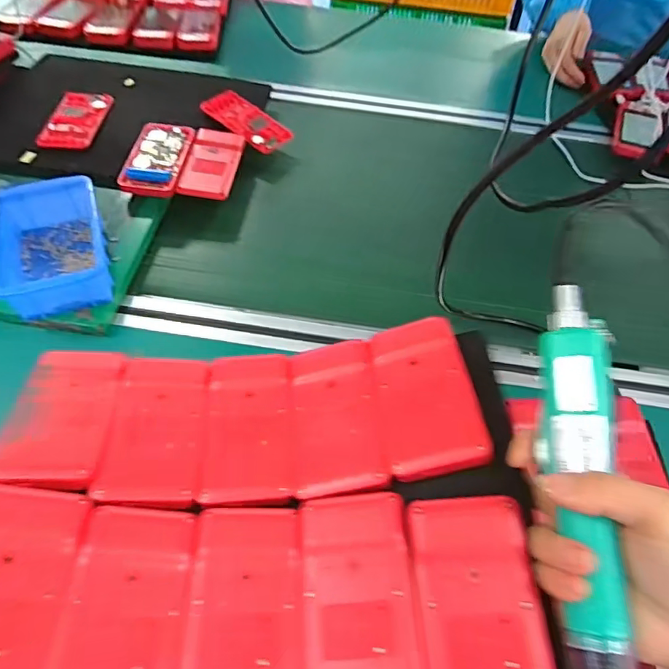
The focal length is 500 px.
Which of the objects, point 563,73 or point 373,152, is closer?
point 373,152

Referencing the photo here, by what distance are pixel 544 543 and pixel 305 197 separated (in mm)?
519

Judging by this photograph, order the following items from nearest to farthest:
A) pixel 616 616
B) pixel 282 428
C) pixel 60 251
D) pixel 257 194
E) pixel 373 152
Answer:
pixel 616 616
pixel 282 428
pixel 60 251
pixel 257 194
pixel 373 152

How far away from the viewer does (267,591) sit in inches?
11.01

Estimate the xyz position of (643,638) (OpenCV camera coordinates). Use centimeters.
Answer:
(15.4, 15.1, 25.0)

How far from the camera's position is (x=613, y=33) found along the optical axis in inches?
39.43

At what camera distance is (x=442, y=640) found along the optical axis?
0.838 ft

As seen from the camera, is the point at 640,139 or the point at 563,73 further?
the point at 563,73

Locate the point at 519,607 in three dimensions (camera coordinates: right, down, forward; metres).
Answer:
(0.096, 0.142, 0.261)

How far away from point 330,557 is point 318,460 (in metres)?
0.062

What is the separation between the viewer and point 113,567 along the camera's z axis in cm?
27.5

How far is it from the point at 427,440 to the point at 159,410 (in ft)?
0.610

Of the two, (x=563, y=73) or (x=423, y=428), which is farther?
(x=563, y=73)

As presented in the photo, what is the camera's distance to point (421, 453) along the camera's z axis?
1.018 ft

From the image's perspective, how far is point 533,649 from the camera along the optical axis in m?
0.253

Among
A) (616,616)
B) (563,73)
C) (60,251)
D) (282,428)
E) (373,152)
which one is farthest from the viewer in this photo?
(563,73)

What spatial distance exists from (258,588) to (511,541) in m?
0.143

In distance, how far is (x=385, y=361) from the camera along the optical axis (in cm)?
36.2

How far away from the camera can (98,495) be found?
30.1cm

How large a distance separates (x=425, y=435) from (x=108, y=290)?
36.1 centimetres

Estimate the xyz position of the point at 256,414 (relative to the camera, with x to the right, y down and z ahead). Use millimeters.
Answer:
(-55, 57, 356)

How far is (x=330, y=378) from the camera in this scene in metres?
0.364

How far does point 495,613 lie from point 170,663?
16.9 centimetres
